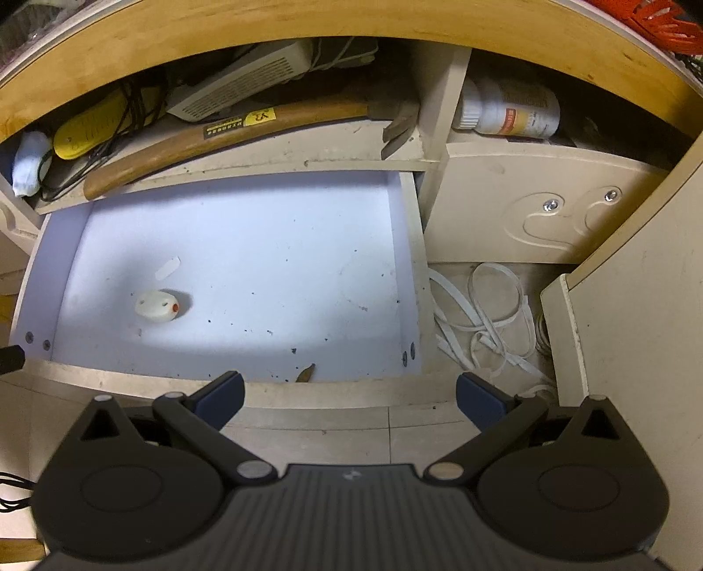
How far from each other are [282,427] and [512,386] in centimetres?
27.0

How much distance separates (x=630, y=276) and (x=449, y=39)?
0.23 m

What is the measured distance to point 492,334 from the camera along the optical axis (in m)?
0.37

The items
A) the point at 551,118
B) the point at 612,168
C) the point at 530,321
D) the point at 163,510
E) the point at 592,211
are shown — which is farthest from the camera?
the point at 530,321

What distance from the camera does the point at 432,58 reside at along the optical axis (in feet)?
0.62

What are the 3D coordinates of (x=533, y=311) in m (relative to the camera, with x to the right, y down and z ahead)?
(0.239, 0.017, 0.381)

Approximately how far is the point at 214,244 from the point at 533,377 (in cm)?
39.4

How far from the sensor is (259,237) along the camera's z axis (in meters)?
0.31

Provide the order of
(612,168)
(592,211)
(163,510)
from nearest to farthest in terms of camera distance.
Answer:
1. (163,510)
2. (612,168)
3. (592,211)

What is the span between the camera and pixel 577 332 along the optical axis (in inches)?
10.88

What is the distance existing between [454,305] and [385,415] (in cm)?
15.6

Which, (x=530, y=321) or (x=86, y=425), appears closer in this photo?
(x=86, y=425)

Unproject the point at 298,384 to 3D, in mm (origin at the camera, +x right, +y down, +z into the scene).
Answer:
(-29, 47, 173)

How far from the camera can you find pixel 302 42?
19.2cm

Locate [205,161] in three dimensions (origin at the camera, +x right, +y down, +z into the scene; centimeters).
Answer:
(-12.4, -11.6, 24.2)

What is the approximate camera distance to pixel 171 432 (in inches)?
2.75

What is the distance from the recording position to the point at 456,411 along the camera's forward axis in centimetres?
34.0

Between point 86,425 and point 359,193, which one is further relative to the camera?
point 359,193

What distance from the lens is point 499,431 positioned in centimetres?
6.8

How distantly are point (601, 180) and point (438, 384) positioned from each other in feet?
0.75

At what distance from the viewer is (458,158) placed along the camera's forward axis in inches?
8.04

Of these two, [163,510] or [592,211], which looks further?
[592,211]

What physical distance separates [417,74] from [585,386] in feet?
1.08
